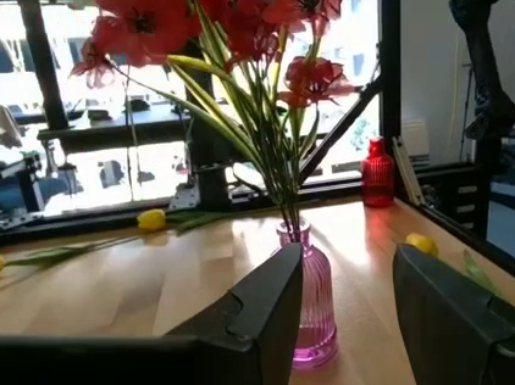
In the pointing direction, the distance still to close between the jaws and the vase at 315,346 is 18.8cm.
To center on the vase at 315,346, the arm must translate left.
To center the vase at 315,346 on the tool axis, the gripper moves 1.1cm left and 19.8cm down.
